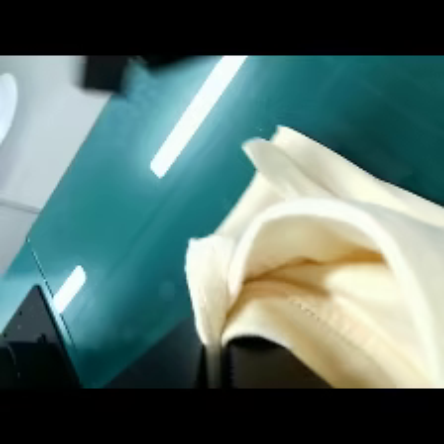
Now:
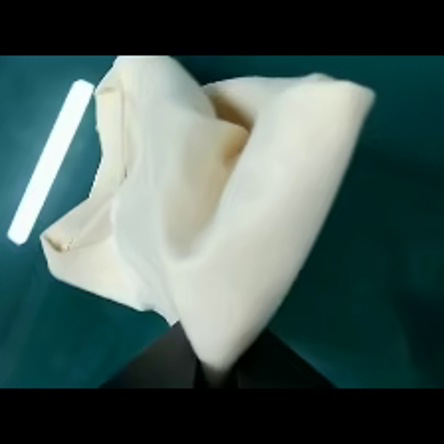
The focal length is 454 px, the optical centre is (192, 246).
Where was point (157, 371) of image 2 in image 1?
on the gripper
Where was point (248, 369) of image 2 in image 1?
on the gripper
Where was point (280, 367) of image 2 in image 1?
on the gripper
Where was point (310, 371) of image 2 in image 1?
on the gripper
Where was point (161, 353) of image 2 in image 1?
on the gripper
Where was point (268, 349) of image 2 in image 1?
on the gripper
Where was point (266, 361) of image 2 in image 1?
on the gripper
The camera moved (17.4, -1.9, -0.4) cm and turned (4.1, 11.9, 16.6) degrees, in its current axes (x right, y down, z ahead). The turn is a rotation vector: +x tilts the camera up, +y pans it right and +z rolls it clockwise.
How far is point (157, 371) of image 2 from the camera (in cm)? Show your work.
Match in image 1: it moves with the camera, so can't triangulate
Depth by eye ≈ 11.2 cm
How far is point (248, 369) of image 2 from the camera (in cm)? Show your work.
Match in image 1: it moves with the camera, so can't triangulate
Depth by eye ≈ 11.5 cm
